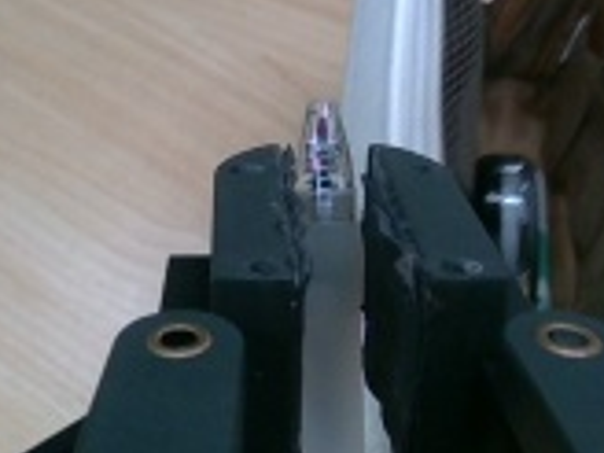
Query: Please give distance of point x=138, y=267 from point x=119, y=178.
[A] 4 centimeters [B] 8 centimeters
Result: A
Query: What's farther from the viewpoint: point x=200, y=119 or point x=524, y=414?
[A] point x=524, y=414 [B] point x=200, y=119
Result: B
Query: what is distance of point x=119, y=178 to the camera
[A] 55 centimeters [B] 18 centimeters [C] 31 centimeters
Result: C
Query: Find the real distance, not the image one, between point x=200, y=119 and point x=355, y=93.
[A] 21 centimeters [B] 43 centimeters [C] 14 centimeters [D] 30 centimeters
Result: C
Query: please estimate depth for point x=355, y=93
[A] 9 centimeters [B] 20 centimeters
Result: B
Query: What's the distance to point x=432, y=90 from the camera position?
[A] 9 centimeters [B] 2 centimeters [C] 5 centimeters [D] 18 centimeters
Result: D
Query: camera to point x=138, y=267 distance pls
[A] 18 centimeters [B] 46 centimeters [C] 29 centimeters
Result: C
